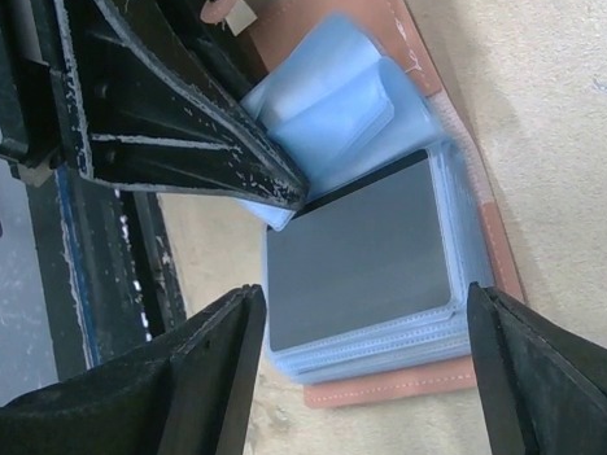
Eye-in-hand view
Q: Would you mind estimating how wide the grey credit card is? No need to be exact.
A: 50 mm
